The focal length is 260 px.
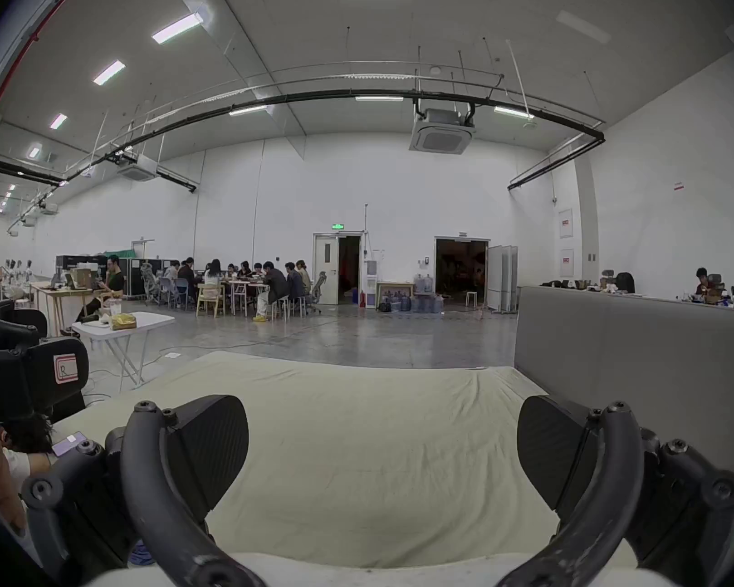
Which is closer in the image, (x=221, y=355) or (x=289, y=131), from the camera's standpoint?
(x=221, y=355)

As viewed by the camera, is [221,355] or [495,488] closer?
[495,488]

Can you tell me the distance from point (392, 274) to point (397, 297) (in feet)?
2.58

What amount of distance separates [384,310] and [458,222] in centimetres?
329.7

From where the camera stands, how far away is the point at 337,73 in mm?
4011

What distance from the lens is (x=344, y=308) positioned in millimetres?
6935

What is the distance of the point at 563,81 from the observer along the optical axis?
2.93m

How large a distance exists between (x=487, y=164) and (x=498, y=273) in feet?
11.14

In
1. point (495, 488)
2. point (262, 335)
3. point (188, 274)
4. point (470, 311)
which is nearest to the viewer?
point (495, 488)

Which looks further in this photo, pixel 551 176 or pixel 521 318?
pixel 551 176

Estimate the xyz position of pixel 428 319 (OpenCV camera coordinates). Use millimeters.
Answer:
(1386, 591, 5716)

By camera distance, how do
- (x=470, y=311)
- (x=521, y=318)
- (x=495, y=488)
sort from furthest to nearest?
(x=470, y=311)
(x=521, y=318)
(x=495, y=488)

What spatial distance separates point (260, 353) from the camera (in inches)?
122.26

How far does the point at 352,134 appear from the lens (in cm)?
678.5

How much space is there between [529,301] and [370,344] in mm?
2759

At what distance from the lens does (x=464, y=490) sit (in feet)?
1.76

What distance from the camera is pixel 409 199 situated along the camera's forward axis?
690.8cm

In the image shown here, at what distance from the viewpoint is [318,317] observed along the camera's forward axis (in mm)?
5673

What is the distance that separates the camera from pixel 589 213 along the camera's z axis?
5319 mm

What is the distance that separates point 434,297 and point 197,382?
5892 mm

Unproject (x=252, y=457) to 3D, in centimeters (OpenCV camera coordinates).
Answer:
(-36.3, 51.5, 65.8)

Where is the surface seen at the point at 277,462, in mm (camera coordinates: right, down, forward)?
(-277, 517, 653)

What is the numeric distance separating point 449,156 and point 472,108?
394.1 cm
